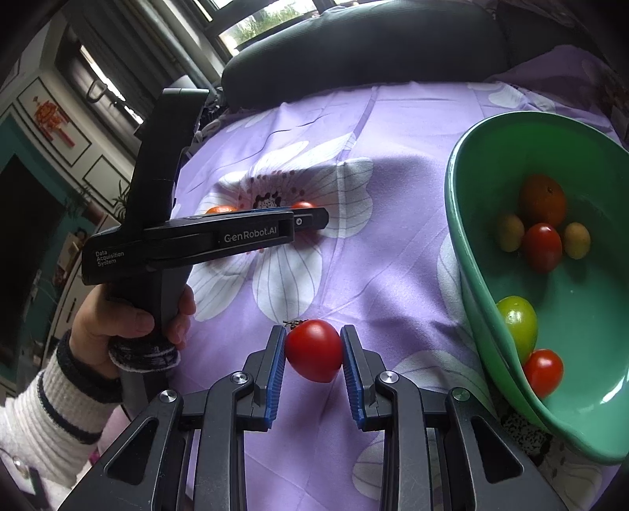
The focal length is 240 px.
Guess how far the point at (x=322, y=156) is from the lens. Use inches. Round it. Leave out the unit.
9

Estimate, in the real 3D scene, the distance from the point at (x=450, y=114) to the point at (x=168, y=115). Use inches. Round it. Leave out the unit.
12

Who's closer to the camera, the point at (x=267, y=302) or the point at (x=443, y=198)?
point at (x=443, y=198)

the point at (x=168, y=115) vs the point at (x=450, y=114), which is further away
point at (x=450, y=114)

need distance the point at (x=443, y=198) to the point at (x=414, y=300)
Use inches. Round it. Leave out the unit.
3

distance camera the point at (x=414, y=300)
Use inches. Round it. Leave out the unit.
5

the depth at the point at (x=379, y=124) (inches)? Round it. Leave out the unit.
10

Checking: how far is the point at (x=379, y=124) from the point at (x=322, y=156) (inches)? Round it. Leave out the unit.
4

